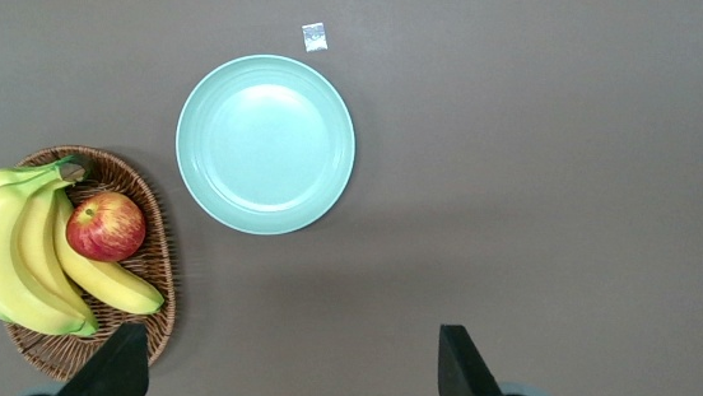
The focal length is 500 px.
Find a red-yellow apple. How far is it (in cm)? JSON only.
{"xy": [106, 226], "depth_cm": 51.2}
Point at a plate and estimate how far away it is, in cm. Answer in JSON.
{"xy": [264, 136], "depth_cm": 55.9}
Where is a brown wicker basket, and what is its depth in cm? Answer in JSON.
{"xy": [60, 355], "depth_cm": 58.5}
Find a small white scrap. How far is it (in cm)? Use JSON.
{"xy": [312, 31], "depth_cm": 55.4}
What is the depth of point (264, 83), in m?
0.555
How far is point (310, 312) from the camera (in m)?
0.575
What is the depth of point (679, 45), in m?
0.532
